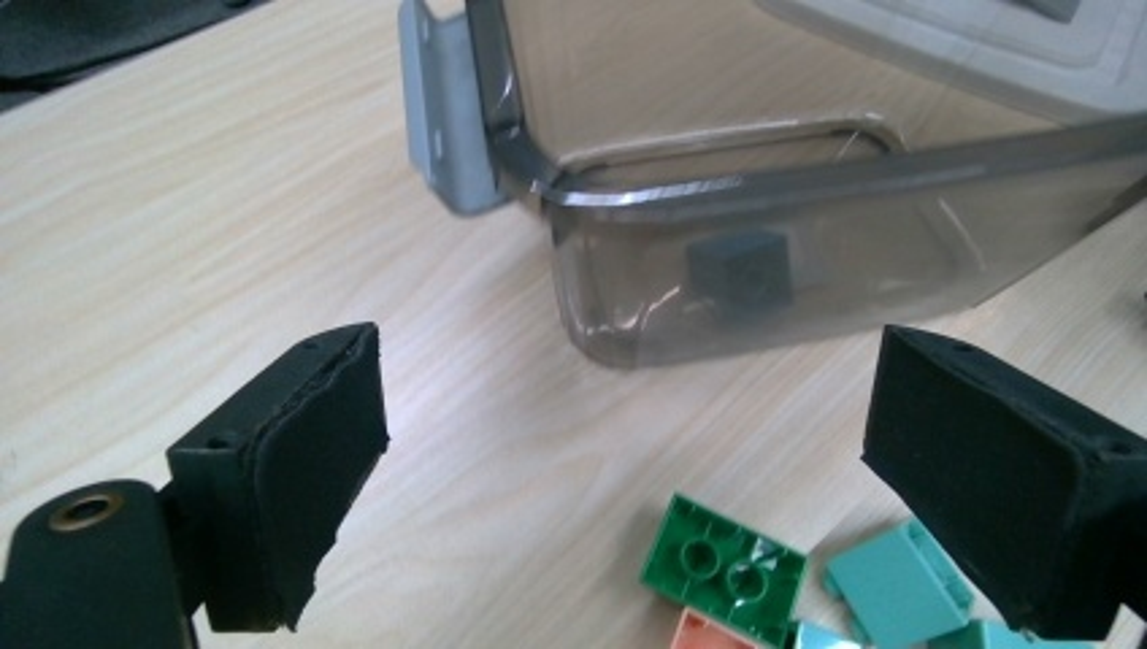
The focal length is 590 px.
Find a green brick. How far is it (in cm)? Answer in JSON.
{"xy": [723, 563], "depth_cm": 19.6}
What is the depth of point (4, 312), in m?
0.268
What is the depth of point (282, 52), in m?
0.353
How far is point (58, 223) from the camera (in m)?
0.292
